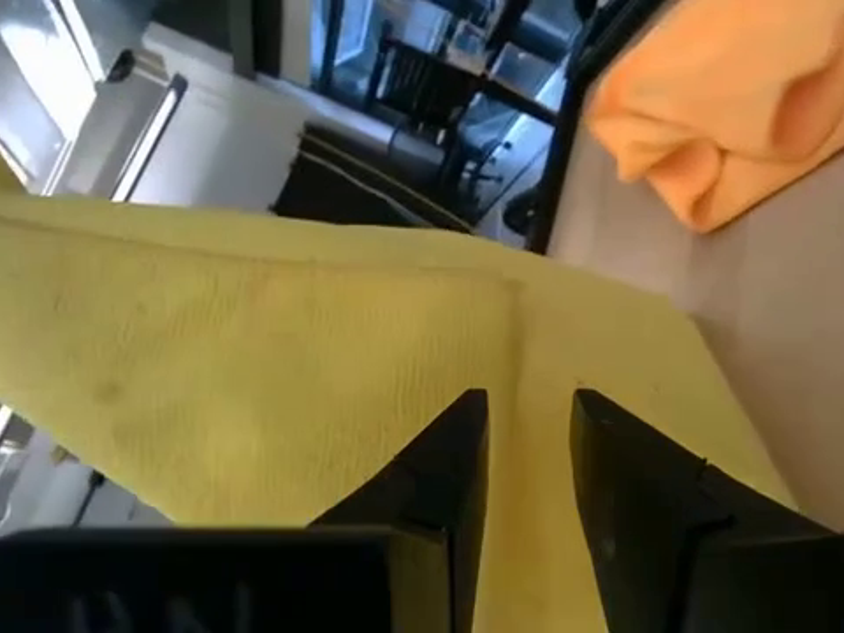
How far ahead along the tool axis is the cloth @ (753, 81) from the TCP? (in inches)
The cloth @ (753, 81): 9.7 inches.

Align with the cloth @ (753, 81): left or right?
Right, I think.

